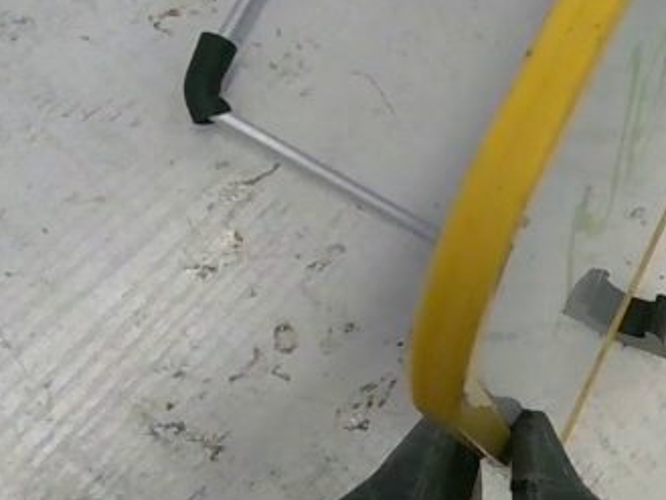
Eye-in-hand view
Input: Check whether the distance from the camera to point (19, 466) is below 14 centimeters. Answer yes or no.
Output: no
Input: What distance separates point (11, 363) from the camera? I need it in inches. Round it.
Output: roughly 10 inches
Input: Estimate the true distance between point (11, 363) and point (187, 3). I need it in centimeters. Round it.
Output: roughly 12 centimeters
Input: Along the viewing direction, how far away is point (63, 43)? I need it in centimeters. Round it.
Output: roughly 28 centimeters
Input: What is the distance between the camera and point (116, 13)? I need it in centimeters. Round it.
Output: roughly 28 centimeters
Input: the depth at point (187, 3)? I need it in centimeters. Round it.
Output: roughly 28 centimeters
